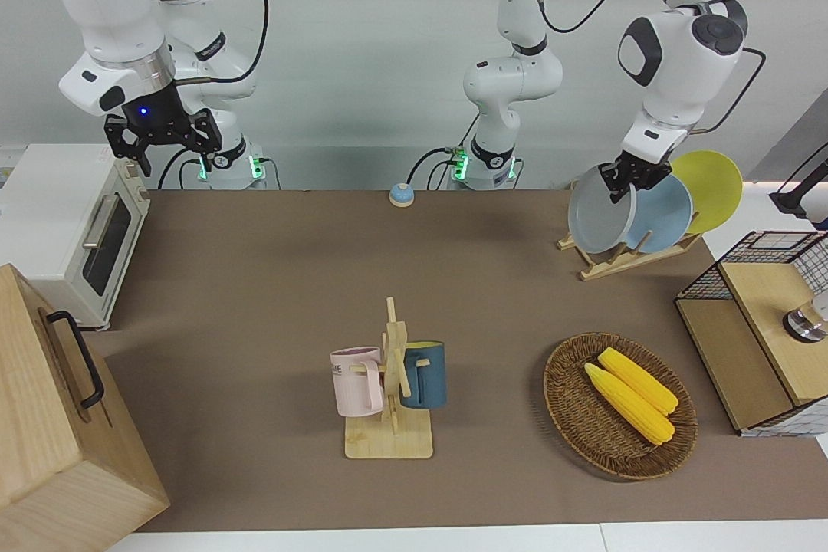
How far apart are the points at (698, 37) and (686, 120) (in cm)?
12.7
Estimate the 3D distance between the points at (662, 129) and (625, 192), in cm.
20.0
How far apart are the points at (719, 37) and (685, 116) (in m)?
0.116
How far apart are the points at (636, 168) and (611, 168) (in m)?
0.042
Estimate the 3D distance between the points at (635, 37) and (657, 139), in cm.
16.1
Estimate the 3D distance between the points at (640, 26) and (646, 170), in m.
0.249
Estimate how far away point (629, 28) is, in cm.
75.1
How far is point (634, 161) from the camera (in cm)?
83.2
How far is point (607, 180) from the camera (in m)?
0.889
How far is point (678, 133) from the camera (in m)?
0.747
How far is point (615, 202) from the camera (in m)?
0.946
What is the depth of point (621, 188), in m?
0.908
